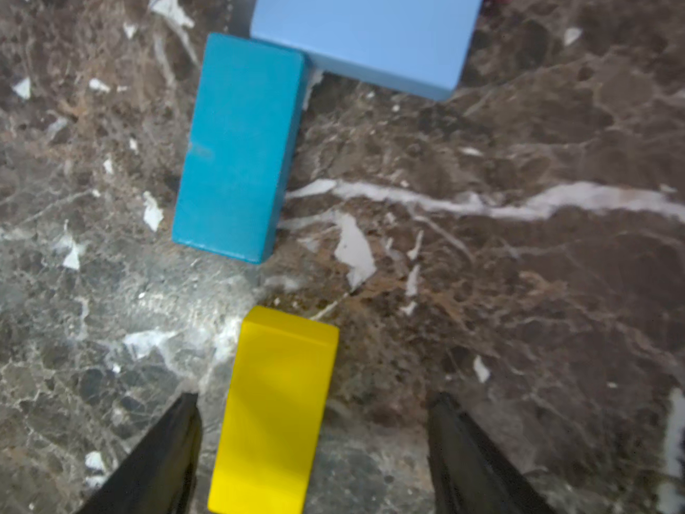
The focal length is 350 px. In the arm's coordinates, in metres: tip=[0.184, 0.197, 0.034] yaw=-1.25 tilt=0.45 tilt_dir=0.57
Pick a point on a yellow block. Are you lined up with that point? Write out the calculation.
Yellow block: at (286, 352)
Where the gripper would land: (319, 390)
Error right in the picture ~ -0.010 m
Error up in the picture ~ 0.010 m
Picture right, in the arm's axes = (cos(yaw), sin(yaw)) = (cos(-1.25), sin(-1.25)) = (0.315, -0.949)
Picture up, in the arm's axes = (-sin(yaw), cos(yaw)) = (0.949, 0.315)
Move = error right * picture right + error up * picture up = -0.010 * (0.315, -0.949) + 0.010 * (0.949, 0.315) = (0.006, 0.013) m
New position = tip + move = (0.184, 0.197) + (0.006, 0.013) = (0.190, 0.210) m
Distance to move = sqrt(0.006**2 + 0.013**2) = 0.014 m
Lined up (within 0.02 m)? 0.014 < 0.02, so yes
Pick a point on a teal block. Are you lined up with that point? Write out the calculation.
Teal block: at (251, 92)
Where the gripper would land: (319, 390)
Error right in the picture ~ -0.021 m
Error up in the picture ~ 0.084 m
Picture right, in the arm's axes = (cos(yaw), sin(yaw)) = (cos(-1.25), sin(-1.25)) = (0.315, -0.949)
Picture up, in the arm's axes = (-sin(yaw), cos(yaw)) = (0.949, 0.315)
Move = error right * picture right + error up * picture up = -0.021 * (0.315, -0.949) + 0.084 * (0.949, 0.315) = (0.073, 0.046) m
New position = tip + move = (0.184, 0.197) + (0.073, 0.046) = (0.257, 0.243) m
Distance to move = sqrt(0.073**2 + 0.046**2) = 0.086 m
Lined up (within 0.02 m)? 0.086 >= 0.02, so no
